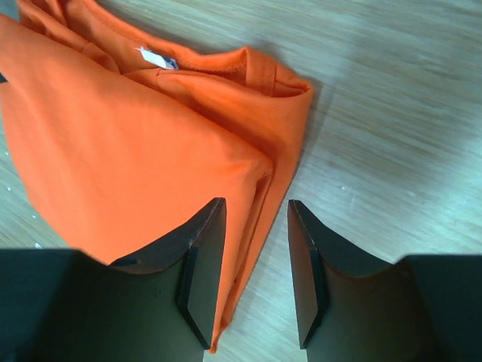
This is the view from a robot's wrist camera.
Would someone who claims the white tag seen at (168, 63) lies left of the image centre be mistaken?
A. no
B. yes
Answer: A. no
Does dragging the orange t-shirt seen at (123, 143) leftward take it away from the middle of the image?
A. yes
B. no
Answer: A. yes
From the camera's view, which way should the gripper move to reach the white tag seen at (168, 63): left or right?
A. right
B. left
Answer: B. left
